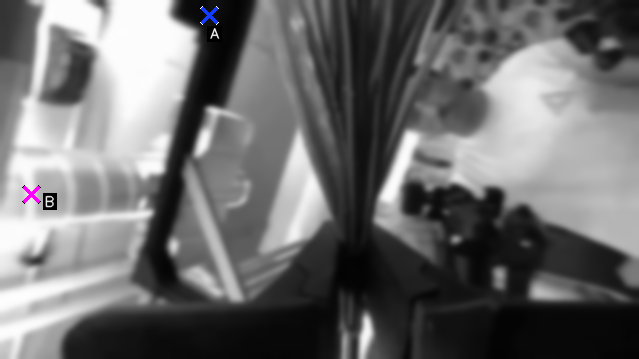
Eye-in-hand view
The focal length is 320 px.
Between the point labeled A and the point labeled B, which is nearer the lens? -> The point labeled A
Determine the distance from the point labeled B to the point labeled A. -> 1.22 m
